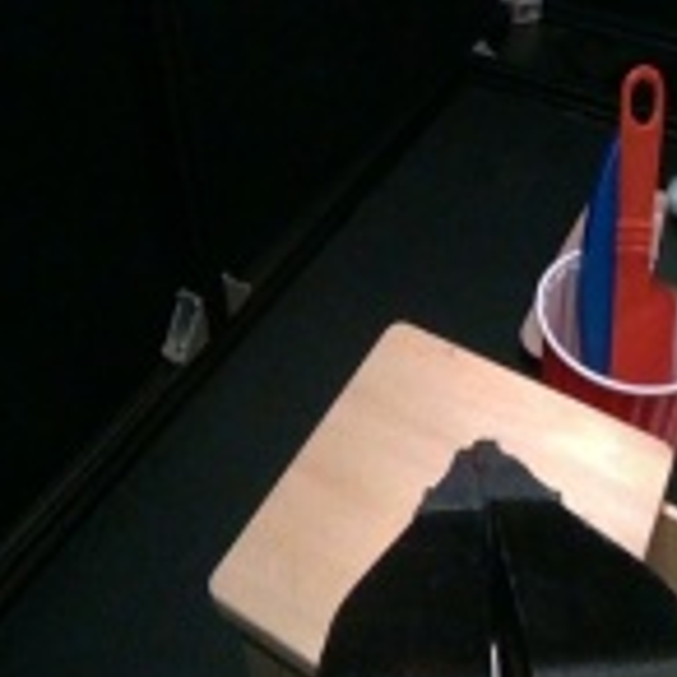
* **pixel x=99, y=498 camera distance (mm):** 488
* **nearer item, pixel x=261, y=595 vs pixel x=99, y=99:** pixel x=261, y=595
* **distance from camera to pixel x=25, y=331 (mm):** 451
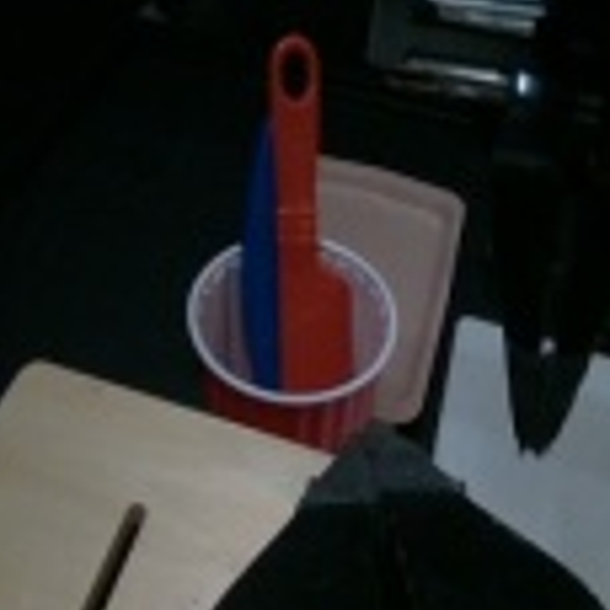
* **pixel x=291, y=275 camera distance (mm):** 430
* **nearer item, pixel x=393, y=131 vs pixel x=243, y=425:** pixel x=243, y=425
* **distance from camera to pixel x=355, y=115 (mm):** 774
